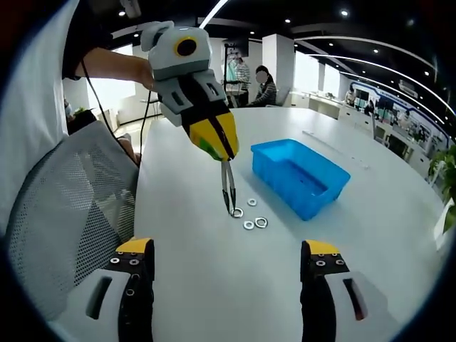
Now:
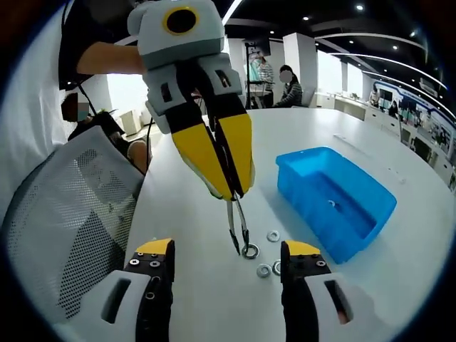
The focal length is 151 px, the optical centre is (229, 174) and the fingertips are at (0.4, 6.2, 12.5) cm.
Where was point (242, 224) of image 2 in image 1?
[230, 186]
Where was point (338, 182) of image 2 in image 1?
[302, 166]
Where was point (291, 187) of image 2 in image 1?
[263, 169]
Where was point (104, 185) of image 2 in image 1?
[104, 175]
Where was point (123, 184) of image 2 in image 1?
[120, 175]
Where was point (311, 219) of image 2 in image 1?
[280, 190]
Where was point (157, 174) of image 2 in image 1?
[149, 165]
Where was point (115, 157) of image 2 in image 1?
[113, 149]
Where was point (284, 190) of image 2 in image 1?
[258, 171]
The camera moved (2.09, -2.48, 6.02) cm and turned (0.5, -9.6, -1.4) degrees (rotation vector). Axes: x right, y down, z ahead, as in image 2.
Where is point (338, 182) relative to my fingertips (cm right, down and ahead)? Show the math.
Match in image 1: (302, 166)
Lens distortion: too large to triangulate
Estimated depth ≈ 20.9 cm
Right of the camera ≈ 18.8 cm
Down from the camera ≈ 1.4 cm
Offset = (right, down, depth) - fingertips = (18.8, 1.4, 20.9) - (0.4, 6.2, 12.5) = (18.4, -4.8, 8.4) cm
Between the fingers? no
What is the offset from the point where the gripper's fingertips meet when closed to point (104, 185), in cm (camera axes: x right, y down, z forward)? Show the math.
Match in image 1: (104, 175)
Lens distortion: too large to triangulate
Estimated depth ≈ 19.4 cm
Right of the camera ≈ -21.6 cm
Down from the camera ≈ 1.9 cm
Offset = (right, down, depth) - fingertips = (-21.6, 1.9, 19.4) - (0.4, 6.2, 12.5) = (-22.0, -4.3, 6.9) cm
Between the fingers? no
